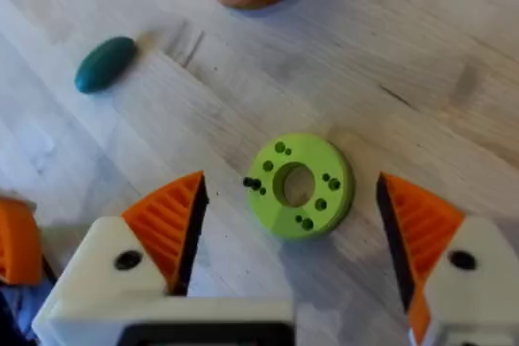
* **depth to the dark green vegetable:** 41 cm
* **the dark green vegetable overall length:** 9 cm
